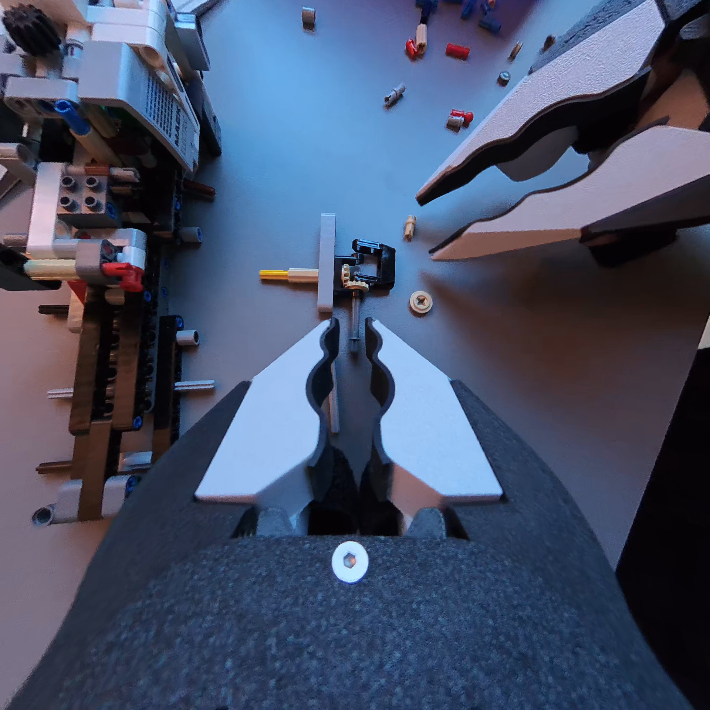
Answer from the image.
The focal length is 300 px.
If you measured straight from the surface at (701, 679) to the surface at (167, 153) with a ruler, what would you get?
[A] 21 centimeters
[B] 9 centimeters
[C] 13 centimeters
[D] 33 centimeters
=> [D] 33 centimeters
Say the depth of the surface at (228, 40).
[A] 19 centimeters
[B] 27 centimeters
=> [A] 19 centimeters
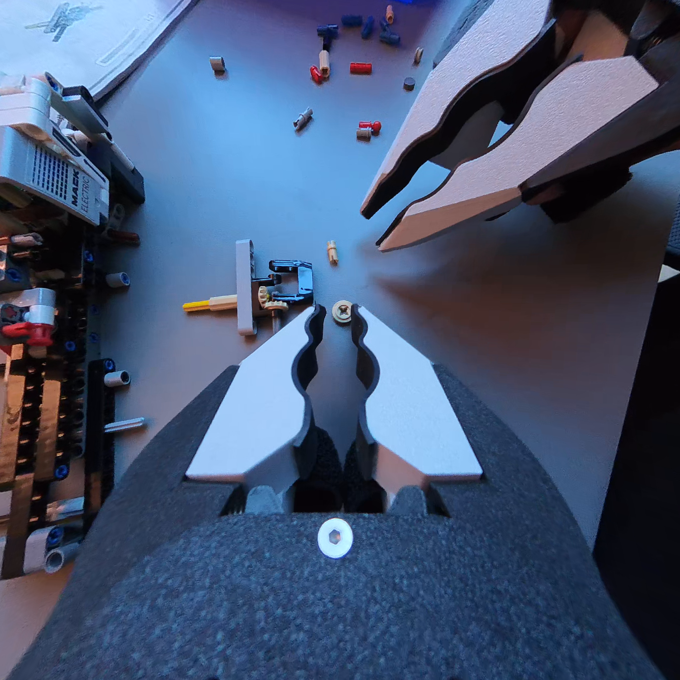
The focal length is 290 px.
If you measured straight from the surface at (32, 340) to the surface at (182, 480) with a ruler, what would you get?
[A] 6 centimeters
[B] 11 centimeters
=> [B] 11 centimeters
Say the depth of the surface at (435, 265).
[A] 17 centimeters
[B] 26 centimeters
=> [A] 17 centimeters
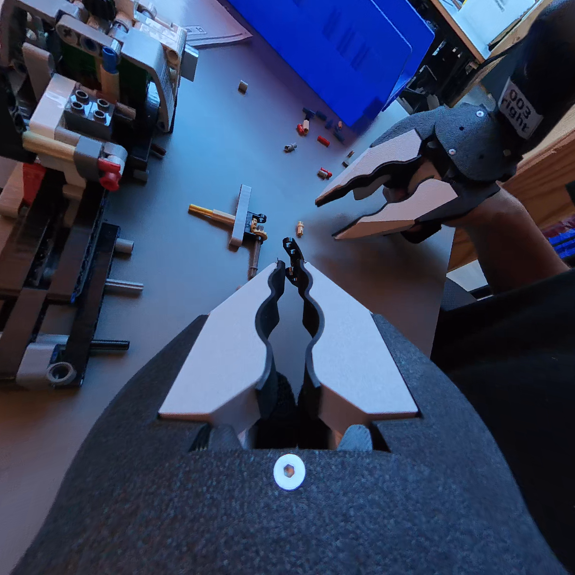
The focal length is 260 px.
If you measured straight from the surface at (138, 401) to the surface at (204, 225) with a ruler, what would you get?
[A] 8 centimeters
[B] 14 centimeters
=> [B] 14 centimeters
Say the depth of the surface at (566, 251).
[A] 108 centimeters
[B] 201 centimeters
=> [B] 201 centimeters
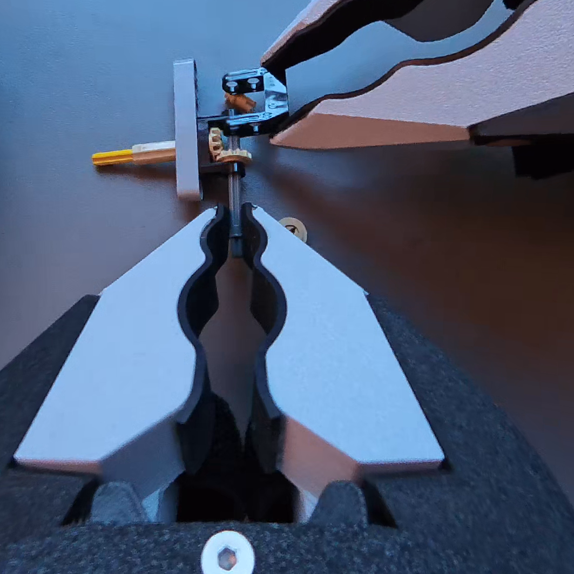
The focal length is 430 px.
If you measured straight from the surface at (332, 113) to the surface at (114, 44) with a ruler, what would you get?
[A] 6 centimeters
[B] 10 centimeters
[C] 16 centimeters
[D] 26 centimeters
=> [B] 10 centimeters
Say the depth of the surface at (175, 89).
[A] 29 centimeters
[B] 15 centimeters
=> [B] 15 centimeters
